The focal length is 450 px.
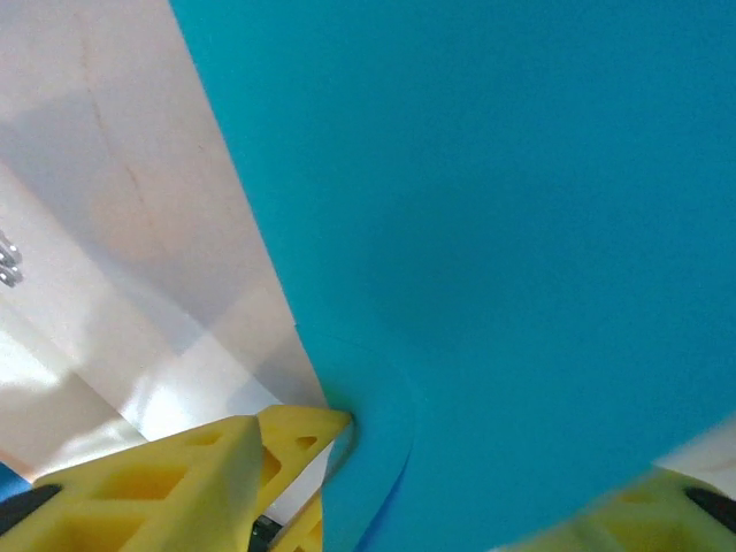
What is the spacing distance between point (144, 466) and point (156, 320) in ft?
0.555

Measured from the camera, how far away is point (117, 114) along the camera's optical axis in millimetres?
119

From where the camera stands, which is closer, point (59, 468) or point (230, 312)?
point (230, 312)

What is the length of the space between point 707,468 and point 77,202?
21.4 centimetres

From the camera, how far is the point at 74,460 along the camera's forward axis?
2.083 ft

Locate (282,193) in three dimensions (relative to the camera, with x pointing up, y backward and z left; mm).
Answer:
(19, -103, 19)

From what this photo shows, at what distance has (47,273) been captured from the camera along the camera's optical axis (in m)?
0.298

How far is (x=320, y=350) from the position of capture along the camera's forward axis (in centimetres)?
14.4

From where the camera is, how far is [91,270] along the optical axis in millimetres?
235

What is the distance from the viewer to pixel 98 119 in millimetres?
126

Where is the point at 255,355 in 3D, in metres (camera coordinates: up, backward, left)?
(-0.032, -0.179, 0.044)

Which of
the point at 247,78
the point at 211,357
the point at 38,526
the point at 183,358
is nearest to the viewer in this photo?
the point at 38,526

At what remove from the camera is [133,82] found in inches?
4.16

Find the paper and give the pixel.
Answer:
(516,207)

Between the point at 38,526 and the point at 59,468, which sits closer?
the point at 38,526

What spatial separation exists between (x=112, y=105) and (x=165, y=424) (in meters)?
0.434

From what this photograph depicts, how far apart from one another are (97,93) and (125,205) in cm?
4.5

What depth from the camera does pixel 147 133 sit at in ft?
0.383
